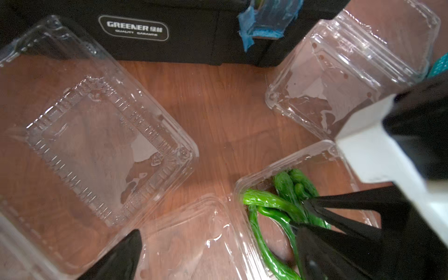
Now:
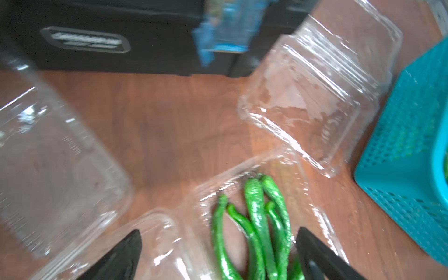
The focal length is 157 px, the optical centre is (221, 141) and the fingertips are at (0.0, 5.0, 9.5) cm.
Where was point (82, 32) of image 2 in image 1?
[131, 19]
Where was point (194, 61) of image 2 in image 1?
[229, 48]
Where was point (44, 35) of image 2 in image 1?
[100, 23]
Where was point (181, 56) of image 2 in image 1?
[218, 43]
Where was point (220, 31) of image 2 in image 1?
[261, 16]
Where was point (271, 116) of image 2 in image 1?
[298, 105]
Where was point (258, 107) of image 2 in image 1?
[286, 97]
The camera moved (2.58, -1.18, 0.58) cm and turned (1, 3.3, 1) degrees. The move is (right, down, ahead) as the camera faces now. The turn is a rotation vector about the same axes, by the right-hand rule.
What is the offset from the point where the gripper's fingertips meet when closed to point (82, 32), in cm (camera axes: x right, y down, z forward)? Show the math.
Match in image 1: (131, 19)
Lens distortion: small
With the camera's turn undone = (131, 19) rotated by (-1, -3.3, -1) degrees = (118, 21)
Disparity in x = 118 - 82 = 36 px
Pixels from centre = 118 - 221 = -103 px
Depth = (focal length × move right - pixels from centre × move ahead) / disparity = (157 × 2.58 - (-103) × 0.58) / 36 = (405.06 - (-59.74)) / 36 = 464.8 / 36 = 12.9 cm
Right of the camera ≈ -11.5 cm
Down from the camera ≈ -8.5 cm
From the fingertips = (right, down, depth) - fingertips = (-11.5, -8.5, 12.9) - (0.0, 5.0, 9.5) = (-11.5, -13.5, 3.4) cm
Between the fingers? no
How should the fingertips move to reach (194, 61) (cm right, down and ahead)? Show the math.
Match in image 1: (229, 48)
Lens distortion: small
With the camera's turn undone = (229, 48) rotated by (-1, -3.3, -1) degrees = (218, 52)
Disparity in x = 218 - 194 = 24 px
Pixels from centre = 218 - 221 = -3 px
Depth = (focal length × move right - pixels from centre × move ahead) / disparity = (157 × 2.58 - (-3) × 0.58) / 24 = (405.06 - (-1.74)) / 24 = 406.8 / 24 = 16.9 cm
Right of the camera ≈ -3.0 cm
Down from the camera ≈ -8.2 cm
From the fingertips = (right, down, depth) - fingertips = (-3.0, -8.2, 16.9) - (0.0, 5.0, 9.5) = (-3.0, -13.2, 7.4) cm
Between the fingers? no
